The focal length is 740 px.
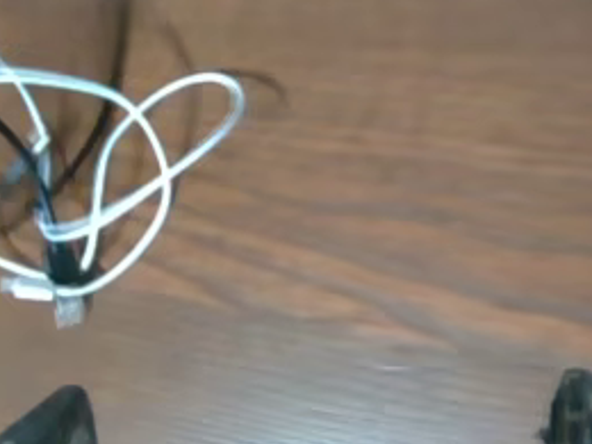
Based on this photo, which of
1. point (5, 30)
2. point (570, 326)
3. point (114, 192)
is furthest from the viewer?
point (5, 30)

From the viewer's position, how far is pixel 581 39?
30.9cm

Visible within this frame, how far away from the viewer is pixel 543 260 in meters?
0.30

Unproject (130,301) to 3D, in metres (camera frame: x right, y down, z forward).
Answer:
(-0.081, 0.039, 0.365)

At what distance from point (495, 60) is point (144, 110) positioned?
17.4 centimetres

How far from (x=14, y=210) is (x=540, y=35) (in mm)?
279

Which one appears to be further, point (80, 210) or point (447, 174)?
point (80, 210)

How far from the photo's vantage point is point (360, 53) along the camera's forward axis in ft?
1.12

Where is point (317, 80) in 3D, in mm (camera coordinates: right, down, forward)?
(10, -67, 347)

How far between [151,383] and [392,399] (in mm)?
117

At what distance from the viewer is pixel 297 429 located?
33.0cm

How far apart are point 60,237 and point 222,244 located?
91 millimetres

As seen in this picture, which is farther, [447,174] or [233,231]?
[233,231]

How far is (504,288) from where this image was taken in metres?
0.31

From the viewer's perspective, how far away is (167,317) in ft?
1.17

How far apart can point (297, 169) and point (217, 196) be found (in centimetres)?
4.2

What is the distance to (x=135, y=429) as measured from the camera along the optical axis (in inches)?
14.03

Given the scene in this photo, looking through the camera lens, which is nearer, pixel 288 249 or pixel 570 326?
pixel 570 326

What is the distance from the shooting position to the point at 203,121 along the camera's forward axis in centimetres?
36.4

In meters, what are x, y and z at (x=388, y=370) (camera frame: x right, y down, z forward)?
(0.040, 0.063, 0.319)

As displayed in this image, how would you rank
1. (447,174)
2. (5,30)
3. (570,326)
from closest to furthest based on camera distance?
(570,326)
(447,174)
(5,30)

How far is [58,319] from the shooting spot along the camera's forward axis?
37.8 centimetres

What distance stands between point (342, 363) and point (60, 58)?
0.22 meters
